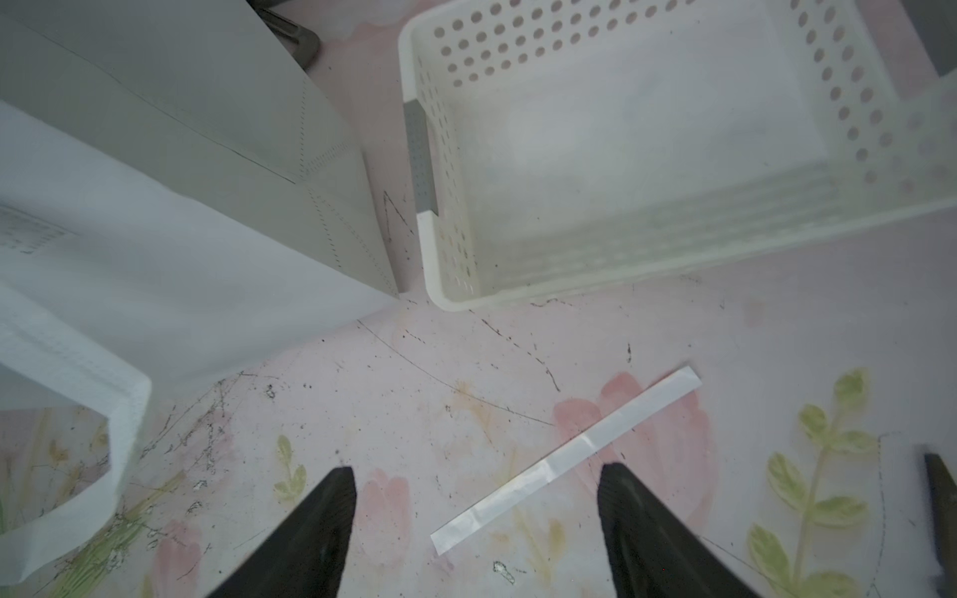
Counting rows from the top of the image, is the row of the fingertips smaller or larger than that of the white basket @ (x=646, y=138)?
Larger.
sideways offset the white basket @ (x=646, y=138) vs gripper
Right 13.8 cm.
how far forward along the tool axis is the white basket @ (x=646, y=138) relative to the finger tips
Approximately 23.5 cm.
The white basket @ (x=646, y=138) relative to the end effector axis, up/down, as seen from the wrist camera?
Up 7.1 cm.
